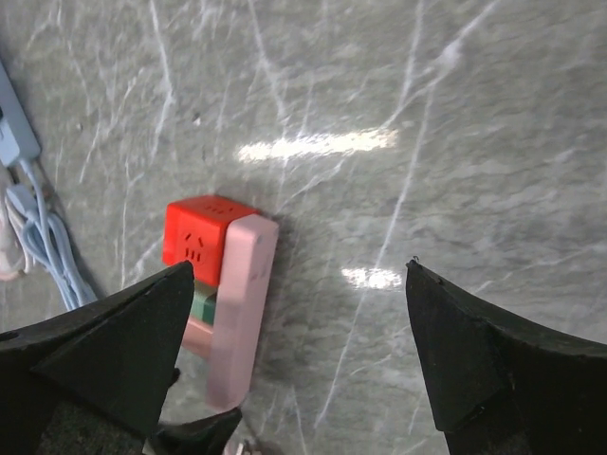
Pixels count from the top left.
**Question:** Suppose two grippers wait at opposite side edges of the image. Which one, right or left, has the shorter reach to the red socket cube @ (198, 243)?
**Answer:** left

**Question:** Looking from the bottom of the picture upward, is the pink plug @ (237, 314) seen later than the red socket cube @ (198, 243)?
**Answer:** no

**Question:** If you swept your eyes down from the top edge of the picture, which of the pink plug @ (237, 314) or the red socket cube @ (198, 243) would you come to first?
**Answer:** the red socket cube

